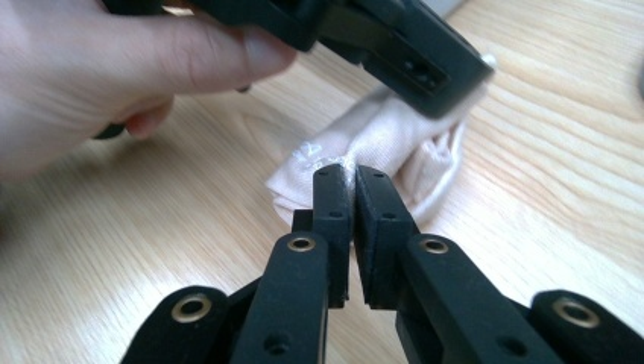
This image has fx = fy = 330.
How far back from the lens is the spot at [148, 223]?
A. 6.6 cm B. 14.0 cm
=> B
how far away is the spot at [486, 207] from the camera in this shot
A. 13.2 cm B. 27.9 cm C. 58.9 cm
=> A
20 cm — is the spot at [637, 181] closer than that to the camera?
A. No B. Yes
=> B
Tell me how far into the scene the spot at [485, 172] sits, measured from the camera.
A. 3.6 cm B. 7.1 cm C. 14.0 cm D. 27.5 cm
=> C
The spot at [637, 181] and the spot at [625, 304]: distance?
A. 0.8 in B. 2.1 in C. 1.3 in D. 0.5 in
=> B
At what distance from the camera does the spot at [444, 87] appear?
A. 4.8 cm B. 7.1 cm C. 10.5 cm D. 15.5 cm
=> C
